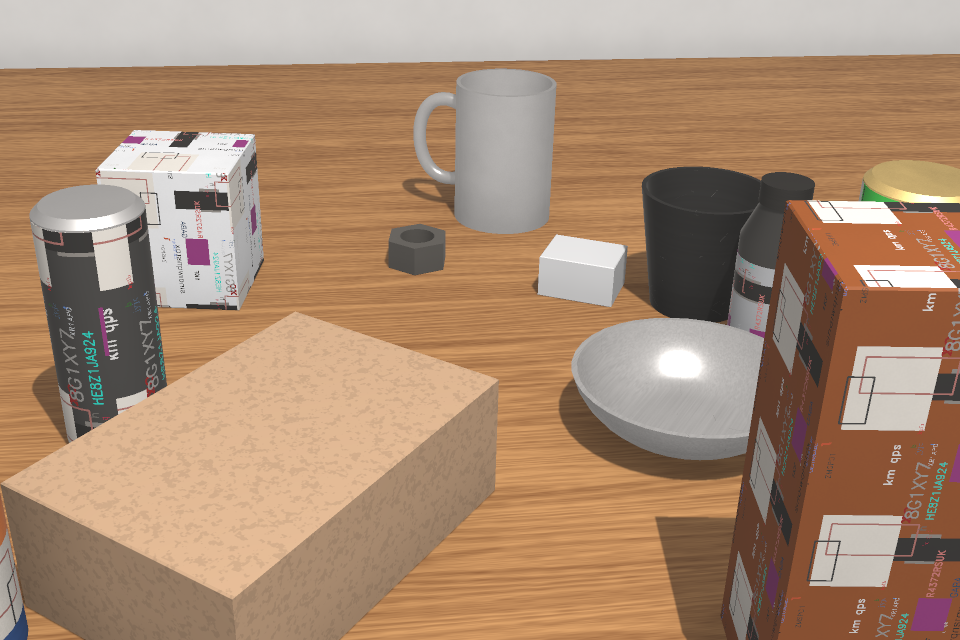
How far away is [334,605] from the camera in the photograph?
1.532ft

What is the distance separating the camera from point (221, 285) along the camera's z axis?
0.73 meters

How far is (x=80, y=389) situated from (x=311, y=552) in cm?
19.1

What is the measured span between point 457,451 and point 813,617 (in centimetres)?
18.3

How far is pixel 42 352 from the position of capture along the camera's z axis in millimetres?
687

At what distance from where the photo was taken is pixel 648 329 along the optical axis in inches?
26.26

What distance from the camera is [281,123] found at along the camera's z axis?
1.08 meters

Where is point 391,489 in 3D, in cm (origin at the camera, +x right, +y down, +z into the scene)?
(-3.7, 7.1, 48.2)

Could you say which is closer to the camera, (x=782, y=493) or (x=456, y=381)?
(x=782, y=493)

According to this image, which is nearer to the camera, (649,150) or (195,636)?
(195,636)

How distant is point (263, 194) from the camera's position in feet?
3.02

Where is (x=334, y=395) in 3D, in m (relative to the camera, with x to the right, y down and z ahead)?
(-0.067, 0.035, 0.526)

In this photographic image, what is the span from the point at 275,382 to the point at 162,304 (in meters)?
0.24

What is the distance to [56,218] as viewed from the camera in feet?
1.73

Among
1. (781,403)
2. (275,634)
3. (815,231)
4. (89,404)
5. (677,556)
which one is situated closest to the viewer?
(815,231)

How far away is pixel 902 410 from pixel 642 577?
188 millimetres

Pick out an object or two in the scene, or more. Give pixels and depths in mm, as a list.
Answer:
- bowl (672, 385): 660 mm
- mug (497, 148): 830 mm

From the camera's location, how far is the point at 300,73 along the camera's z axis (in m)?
1.24
